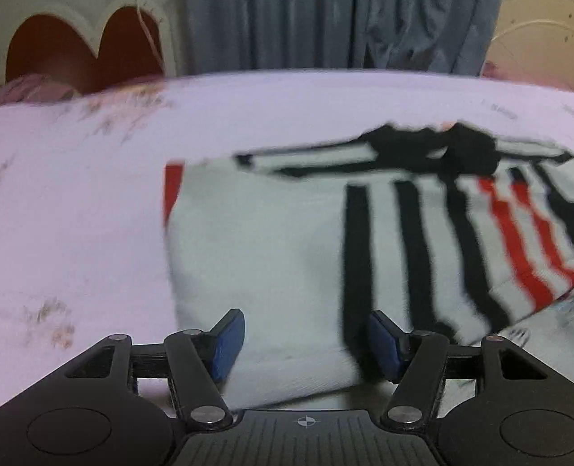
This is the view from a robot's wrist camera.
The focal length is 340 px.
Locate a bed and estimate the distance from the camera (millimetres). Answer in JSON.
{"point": [82, 178], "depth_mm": 288}
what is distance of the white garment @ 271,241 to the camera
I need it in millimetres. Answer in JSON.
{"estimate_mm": 211}
